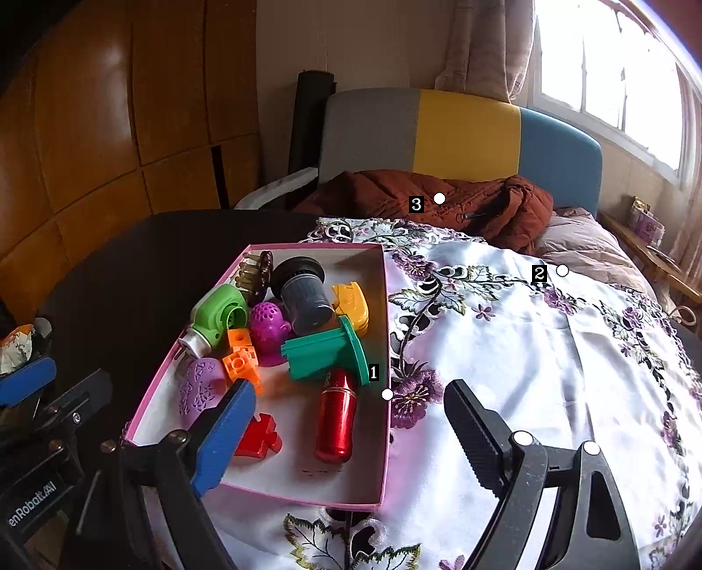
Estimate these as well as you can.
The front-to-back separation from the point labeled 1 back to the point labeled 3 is 51.6 centimetres.
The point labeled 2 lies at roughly 37.6 centimetres from the camera.
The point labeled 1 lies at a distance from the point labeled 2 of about 43.3 centimetres.
